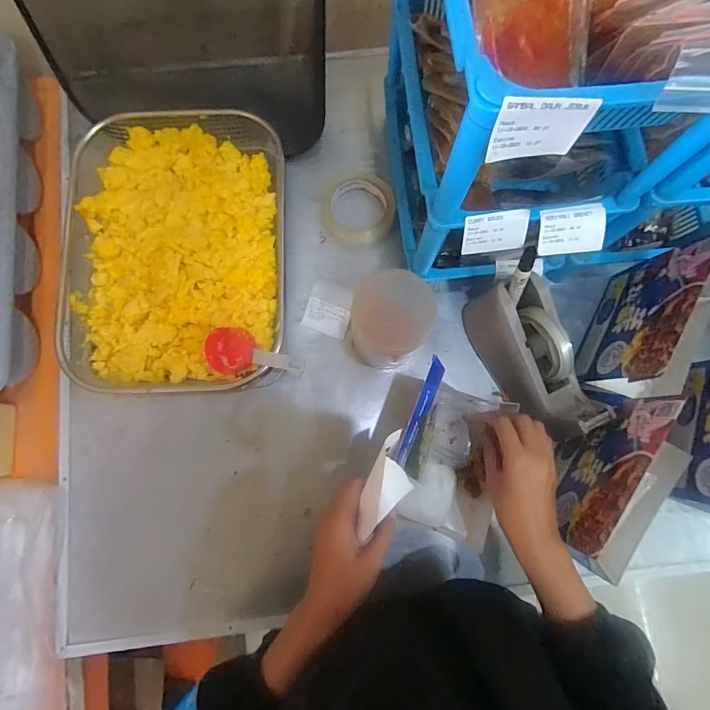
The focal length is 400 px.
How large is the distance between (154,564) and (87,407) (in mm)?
218

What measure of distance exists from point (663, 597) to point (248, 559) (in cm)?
189.2

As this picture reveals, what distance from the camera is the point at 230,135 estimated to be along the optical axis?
0.549m

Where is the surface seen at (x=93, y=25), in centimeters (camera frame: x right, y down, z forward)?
(-36.4, -45.8, 55.5)

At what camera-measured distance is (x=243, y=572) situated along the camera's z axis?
0.490m

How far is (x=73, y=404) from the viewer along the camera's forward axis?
0.522 m

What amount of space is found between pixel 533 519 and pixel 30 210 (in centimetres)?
76.7

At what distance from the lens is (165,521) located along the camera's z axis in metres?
0.509

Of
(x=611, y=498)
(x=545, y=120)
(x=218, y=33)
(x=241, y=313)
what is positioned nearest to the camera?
(x=545, y=120)

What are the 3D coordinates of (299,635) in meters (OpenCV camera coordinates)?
(-0.047, 0.236, 0.336)

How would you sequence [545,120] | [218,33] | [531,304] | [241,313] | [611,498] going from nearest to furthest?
[545,120] < [611,498] < [531,304] < [241,313] < [218,33]

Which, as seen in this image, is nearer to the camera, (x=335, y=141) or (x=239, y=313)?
(x=239, y=313)

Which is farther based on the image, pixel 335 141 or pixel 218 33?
pixel 218 33

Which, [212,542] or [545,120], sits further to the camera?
[212,542]

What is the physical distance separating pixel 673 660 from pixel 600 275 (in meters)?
1.816

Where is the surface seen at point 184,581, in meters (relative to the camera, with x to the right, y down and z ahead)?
(-0.209, 0.278, 0.489)

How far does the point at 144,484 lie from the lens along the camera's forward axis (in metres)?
0.516

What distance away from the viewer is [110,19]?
0.568 meters

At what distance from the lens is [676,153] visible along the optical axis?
1.023 ft

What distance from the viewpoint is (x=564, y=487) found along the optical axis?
450 mm

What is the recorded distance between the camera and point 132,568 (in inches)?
19.49

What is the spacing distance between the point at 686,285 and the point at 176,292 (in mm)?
561

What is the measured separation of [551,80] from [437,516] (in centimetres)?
42.7
